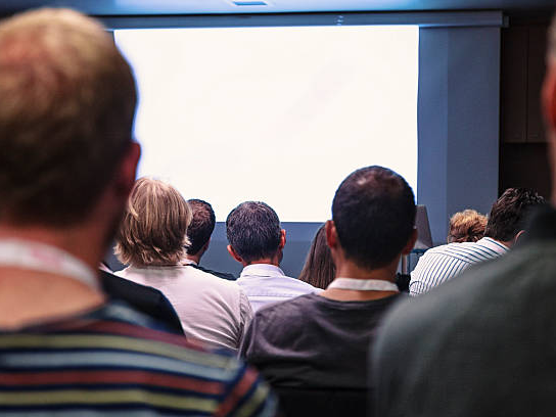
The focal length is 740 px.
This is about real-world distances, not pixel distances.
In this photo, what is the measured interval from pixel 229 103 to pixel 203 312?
4.73 m

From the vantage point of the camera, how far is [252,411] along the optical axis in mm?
676

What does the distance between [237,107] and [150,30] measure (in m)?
1.13

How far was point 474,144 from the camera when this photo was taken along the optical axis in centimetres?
658

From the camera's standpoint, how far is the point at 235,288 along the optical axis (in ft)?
8.11

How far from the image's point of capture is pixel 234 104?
22.8 ft

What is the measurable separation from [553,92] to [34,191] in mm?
480

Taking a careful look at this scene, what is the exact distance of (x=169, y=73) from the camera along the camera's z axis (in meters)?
7.03

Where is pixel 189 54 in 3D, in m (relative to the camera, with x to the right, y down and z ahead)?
(-0.84, -1.45, 7.00)

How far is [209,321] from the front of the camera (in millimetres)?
2420

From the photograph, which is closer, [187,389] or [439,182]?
[187,389]

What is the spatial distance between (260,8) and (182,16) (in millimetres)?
800

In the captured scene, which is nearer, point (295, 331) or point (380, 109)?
point (295, 331)

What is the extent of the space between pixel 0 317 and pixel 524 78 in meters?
6.72

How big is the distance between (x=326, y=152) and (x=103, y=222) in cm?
619

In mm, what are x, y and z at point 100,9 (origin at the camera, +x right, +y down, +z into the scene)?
(-1644, -1843, 6857)

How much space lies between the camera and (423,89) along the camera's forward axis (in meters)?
6.65

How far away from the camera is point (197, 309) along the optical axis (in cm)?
240

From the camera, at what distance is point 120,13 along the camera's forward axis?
6.98m

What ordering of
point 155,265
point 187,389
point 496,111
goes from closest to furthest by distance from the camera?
point 187,389
point 155,265
point 496,111

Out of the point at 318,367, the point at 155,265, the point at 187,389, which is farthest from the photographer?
the point at 155,265

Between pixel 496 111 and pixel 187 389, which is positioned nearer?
pixel 187 389

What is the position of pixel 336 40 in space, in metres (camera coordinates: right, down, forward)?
(0.54, -1.54, 6.78)
